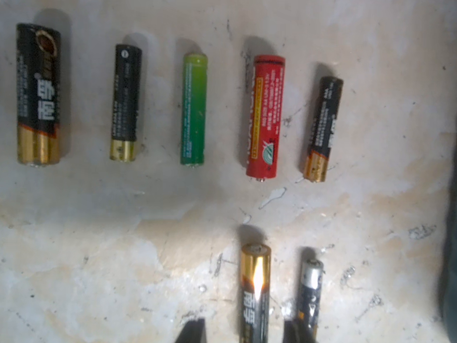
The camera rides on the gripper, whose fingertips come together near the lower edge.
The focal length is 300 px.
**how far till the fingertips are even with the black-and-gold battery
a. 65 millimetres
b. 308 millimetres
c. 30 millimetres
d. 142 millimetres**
c

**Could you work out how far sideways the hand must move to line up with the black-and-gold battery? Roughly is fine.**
right 1 millimetre

